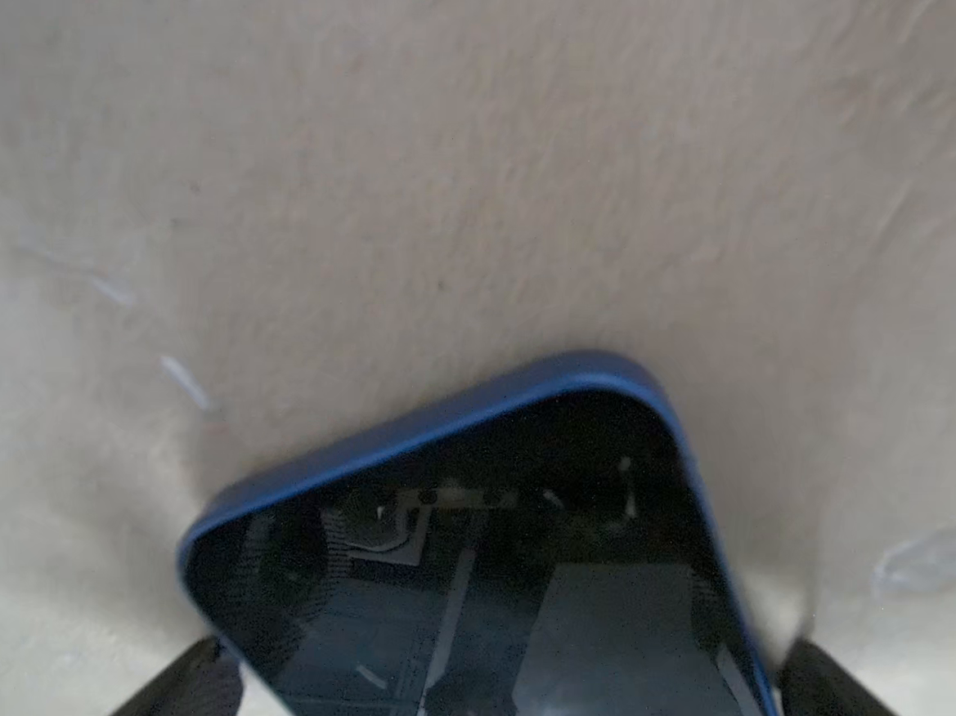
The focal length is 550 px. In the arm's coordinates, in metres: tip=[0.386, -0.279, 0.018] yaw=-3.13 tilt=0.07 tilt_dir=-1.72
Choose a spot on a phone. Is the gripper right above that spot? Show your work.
Phone: at (522, 608)
Spot straight below the gripper: (518, 670)
Offset right in the image ≈ 0.000 m
Offset up in the image ≈ 0.021 m
Image right, in the arm's axes = (cos(yaw), sin(yaw)) = (cos(-3.13), sin(-3.13)) = (-1.000, -0.012)
Image up, in the arm's axes = (-sin(yaw), cos(yaw)) = (0.012, -1.000)
Move = offset right × image right + offset up × image up = 0.000 × (-1.000, -0.012) + 0.021 × (0.012, -1.000) = (0.000, -0.021) m
Goal = tip + move = (0.386, -0.279) + (0.000, -0.021) = (0.386, -0.300) m
Length of the move = √(0.000² + (-0.021)²) = 0.021 m
Lined up (within 0.02 m)? 0.021 ≥ 0.02, so no
